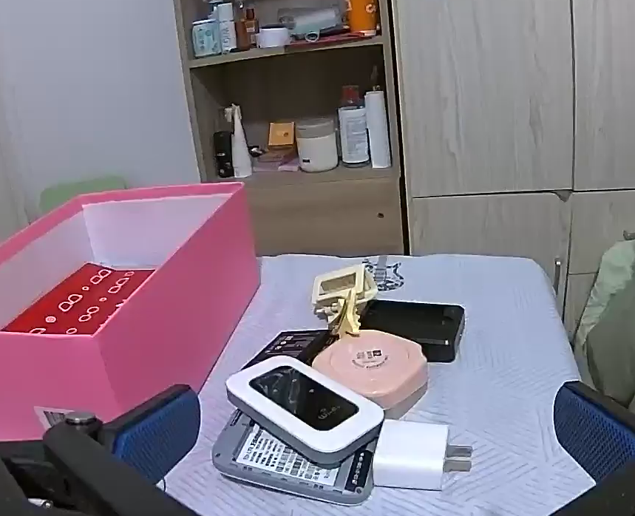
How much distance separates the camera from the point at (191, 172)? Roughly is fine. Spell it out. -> One hundred sixty-nine centimetres
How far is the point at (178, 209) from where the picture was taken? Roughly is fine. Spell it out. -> Fifty-six centimetres
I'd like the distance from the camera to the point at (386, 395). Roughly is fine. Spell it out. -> Thirty-four centimetres
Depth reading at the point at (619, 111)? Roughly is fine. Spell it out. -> One hundred eight centimetres
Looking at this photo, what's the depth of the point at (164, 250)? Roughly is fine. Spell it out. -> Fifty-seven centimetres
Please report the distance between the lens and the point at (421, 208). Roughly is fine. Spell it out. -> One hundred twenty-five centimetres
